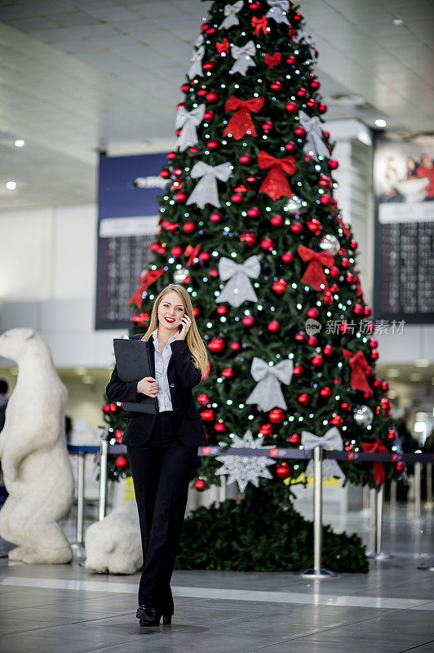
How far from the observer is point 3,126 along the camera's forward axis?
15.2m

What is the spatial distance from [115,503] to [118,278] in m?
3.87

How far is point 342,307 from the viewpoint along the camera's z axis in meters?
7.78

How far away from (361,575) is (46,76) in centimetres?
814

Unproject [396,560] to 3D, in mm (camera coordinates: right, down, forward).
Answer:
(1475, 1926, 8656)

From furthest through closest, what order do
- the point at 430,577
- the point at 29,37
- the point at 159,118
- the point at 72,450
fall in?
the point at 159,118
the point at 29,37
the point at 72,450
the point at 430,577

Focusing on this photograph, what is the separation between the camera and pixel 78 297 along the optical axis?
1959cm

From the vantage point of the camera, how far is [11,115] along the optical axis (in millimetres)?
14648

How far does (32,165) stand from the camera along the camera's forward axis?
1688 cm

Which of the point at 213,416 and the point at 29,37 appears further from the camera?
the point at 29,37

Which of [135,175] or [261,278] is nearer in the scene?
[261,278]

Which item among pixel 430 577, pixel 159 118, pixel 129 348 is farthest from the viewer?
pixel 159 118

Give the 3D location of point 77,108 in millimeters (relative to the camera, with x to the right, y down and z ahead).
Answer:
(-1905, -2960, 14305)

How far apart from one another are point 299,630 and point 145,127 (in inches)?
448

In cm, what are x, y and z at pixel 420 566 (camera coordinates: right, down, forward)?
(153, 180, 788)

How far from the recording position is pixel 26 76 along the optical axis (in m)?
13.0

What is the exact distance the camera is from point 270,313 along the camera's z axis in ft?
24.7

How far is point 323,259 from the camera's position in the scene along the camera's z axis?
299 inches

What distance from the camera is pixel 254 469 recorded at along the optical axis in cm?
731

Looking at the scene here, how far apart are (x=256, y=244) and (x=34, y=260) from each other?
1303cm

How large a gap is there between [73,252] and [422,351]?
7.68 metres

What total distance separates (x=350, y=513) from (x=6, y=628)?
11.6 metres
